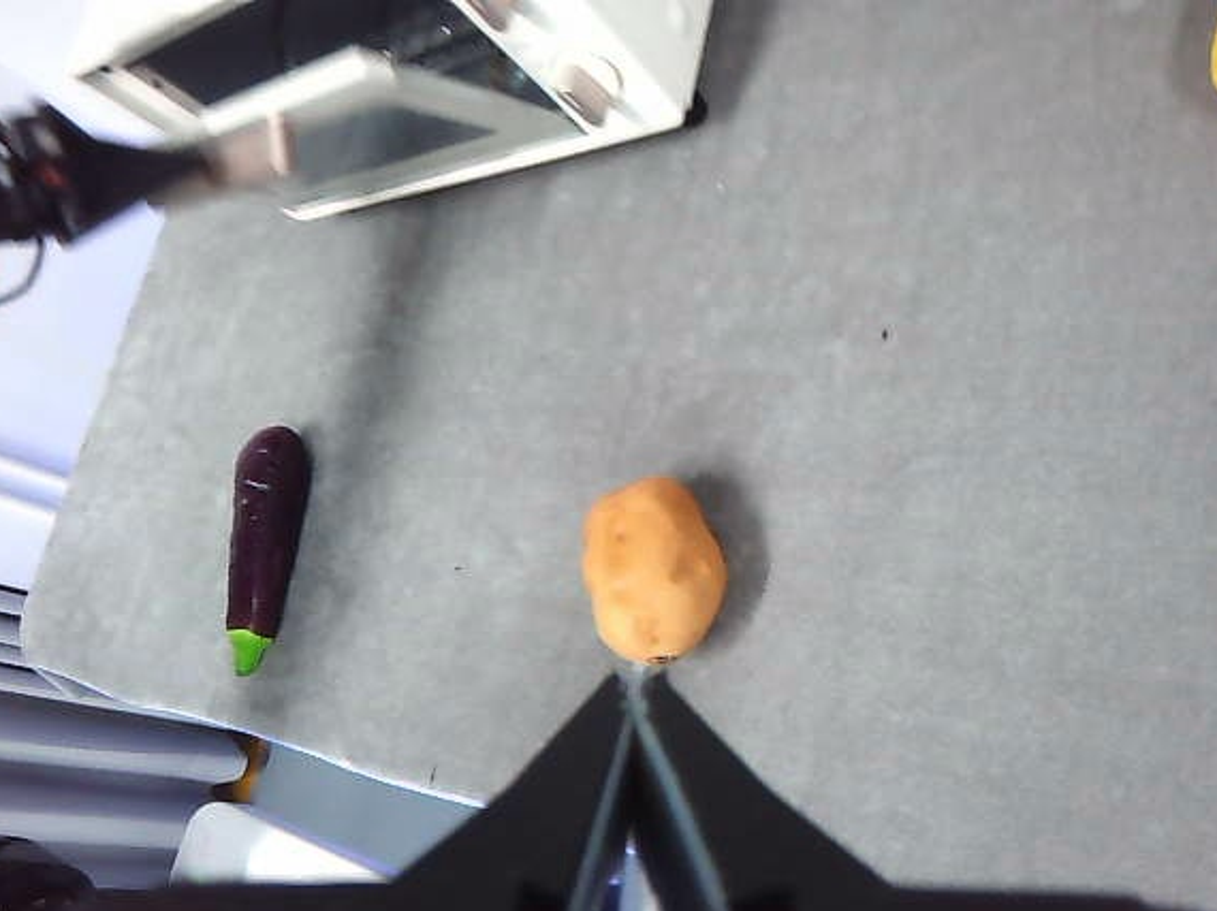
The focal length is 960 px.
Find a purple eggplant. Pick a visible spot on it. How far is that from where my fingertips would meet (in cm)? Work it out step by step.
Where the fingertips would meet: pixel (641, 694), depth ≈ 13.4 cm
Purple eggplant: pixel (270, 545), depth ≈ 64.0 cm
Ahead = object depth − fingertip depth = 64.0 − 13.4 = 50.6 cm
Right of the fingertips ≈ -24.7 cm
Down from the fingertips ≈ -0.2 cm
Total distance = √(ahead² + right² + down²) = √(50.6² + (-24.7)² + (-0.2)²) = 56.3 cm
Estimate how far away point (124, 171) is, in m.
0.478
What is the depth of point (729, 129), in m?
0.553
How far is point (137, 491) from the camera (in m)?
0.809
